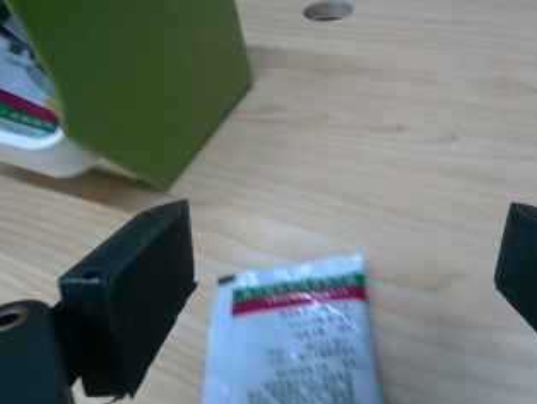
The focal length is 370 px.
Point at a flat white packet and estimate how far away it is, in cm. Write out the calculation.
Pixel: (296, 341)
Endpoints: (209, 332), (371, 332)
Apparent span = 371 - 209 = 162 px
True span ≈ 6.8 cm
Distance from the camera = focal length * true span / apparent span = 370 * 6.8 / 162 = 15.5 cm
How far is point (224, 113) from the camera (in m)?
0.257
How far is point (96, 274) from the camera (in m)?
0.062
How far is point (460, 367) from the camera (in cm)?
14.2
